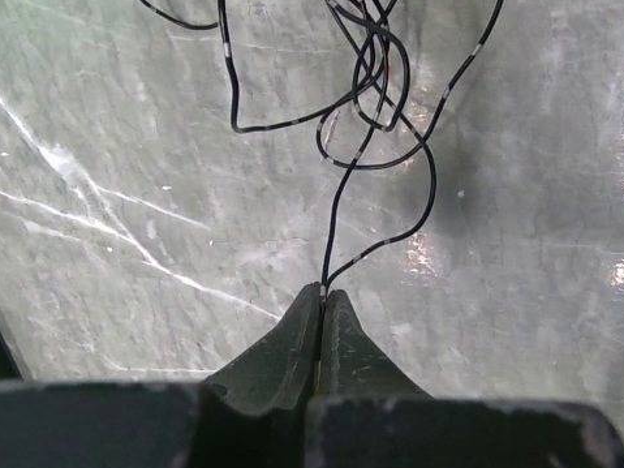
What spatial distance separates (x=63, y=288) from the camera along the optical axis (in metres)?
0.270

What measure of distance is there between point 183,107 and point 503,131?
121 millimetres

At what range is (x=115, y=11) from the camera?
20.1cm

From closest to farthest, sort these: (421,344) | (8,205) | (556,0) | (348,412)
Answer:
1. (348,412)
2. (556,0)
3. (421,344)
4. (8,205)

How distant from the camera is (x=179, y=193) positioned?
22.0cm

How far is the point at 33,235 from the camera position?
264 mm

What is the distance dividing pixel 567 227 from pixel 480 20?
0.237ft

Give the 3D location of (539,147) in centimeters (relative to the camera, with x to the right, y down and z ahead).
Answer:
(7.3, -2.8, 15.9)

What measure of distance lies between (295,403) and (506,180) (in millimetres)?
123

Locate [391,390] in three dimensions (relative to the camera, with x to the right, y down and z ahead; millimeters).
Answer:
(12, 24, 77)

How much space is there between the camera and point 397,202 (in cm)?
18.4

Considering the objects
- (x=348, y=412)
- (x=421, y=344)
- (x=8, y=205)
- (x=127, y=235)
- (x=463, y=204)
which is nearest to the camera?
(x=348, y=412)

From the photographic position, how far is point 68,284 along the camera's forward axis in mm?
267

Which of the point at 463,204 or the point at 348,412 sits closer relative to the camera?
the point at 348,412

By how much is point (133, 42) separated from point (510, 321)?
0.178 meters

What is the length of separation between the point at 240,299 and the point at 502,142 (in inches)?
5.03

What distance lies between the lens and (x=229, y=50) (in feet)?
0.616

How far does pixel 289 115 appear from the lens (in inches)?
7.40

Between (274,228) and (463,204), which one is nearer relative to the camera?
(463,204)

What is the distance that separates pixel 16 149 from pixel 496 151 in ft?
0.707

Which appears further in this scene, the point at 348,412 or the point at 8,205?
the point at 8,205

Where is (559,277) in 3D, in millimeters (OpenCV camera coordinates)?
(86, 15, 170)

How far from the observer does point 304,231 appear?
0.665ft
